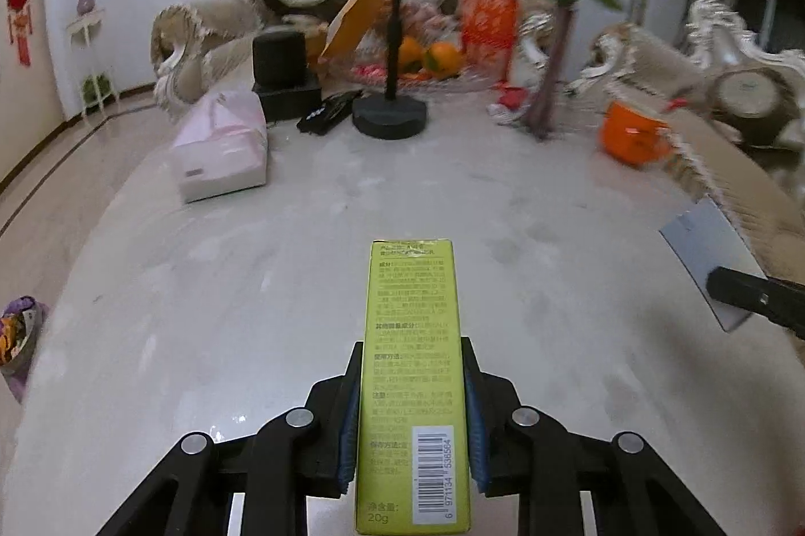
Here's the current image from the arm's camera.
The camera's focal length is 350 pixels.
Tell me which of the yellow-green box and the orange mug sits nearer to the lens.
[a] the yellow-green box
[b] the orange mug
a
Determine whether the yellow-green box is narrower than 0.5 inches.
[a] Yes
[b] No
b
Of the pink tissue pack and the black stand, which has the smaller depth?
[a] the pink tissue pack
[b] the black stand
a
